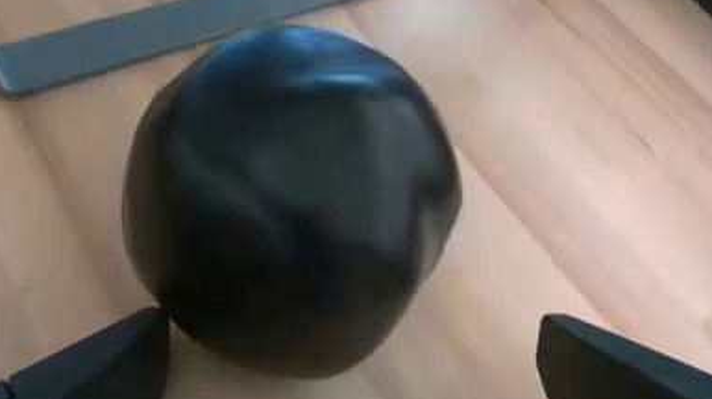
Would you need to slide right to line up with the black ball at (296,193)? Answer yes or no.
No

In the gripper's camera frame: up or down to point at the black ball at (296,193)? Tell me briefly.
Up, toward the black ball at (296,193).

